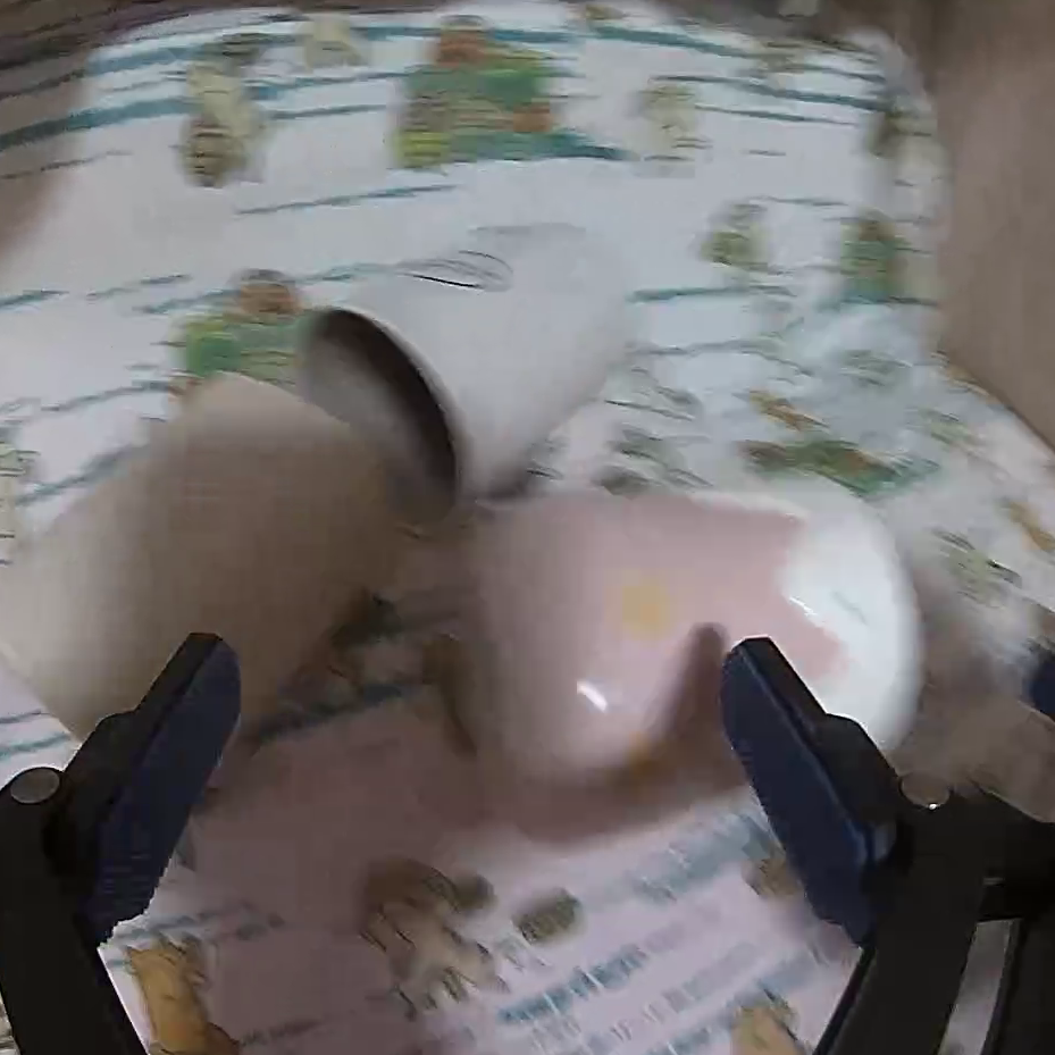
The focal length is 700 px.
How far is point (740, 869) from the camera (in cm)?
15.7
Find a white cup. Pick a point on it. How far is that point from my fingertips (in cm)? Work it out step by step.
Where the fingertips would meet: pixel (472, 635), depth ≈ 13.1 cm
White cup: pixel (467, 354), depth ≈ 19.4 cm
Forward = object depth - fingertip depth = 19.4 - 13.1 = 6.3 cm
Right of the fingertips ≈ -0.2 cm
Down from the fingertips ≈ -6.3 cm
Straight-line distance = √(forward² + right² + down²) = √(6.3² + (-0.2)² + (-6.3)²) = 8.9 cm
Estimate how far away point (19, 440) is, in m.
0.231
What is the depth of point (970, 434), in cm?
30.9
